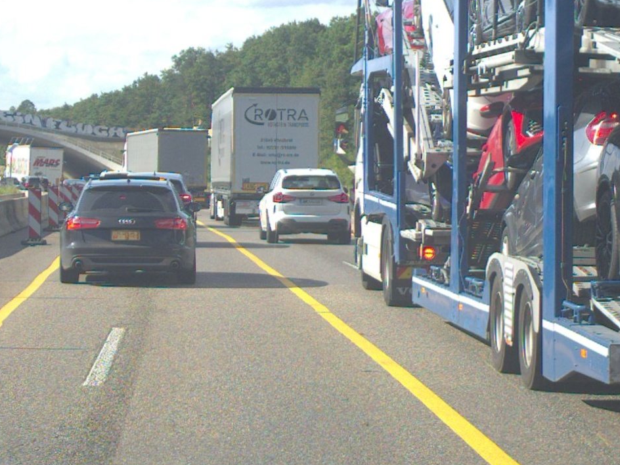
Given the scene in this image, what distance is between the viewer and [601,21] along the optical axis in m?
14.2

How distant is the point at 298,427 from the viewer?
13.6 metres

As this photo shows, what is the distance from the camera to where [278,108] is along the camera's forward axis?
64.9m

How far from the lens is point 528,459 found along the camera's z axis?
1205cm

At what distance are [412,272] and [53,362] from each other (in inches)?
340

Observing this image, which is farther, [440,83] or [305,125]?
[305,125]

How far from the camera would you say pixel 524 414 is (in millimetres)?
14573

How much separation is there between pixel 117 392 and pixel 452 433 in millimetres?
3022

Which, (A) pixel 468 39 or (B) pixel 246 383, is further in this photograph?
(A) pixel 468 39

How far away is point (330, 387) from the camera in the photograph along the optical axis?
1614 centimetres

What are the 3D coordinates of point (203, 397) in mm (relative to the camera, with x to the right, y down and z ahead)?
(-721, 1112, 15225)

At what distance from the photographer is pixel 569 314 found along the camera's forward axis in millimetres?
15020

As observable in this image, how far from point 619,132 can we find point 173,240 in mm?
14124

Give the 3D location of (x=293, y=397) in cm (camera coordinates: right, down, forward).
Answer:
(-11, 112, 1531)

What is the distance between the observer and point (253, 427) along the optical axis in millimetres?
13571

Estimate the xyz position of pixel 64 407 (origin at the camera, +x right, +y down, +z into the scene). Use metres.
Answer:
(-1.59, 1.13, 14.54)

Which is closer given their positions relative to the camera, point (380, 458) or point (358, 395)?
point (380, 458)

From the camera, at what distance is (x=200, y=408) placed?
48.1 feet

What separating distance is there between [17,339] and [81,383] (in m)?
4.08

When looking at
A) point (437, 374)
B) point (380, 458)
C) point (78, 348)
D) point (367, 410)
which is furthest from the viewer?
point (78, 348)

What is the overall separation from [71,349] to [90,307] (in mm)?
6063

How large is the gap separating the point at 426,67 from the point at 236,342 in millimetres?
5437

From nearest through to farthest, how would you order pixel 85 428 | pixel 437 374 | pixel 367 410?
pixel 85 428 → pixel 367 410 → pixel 437 374
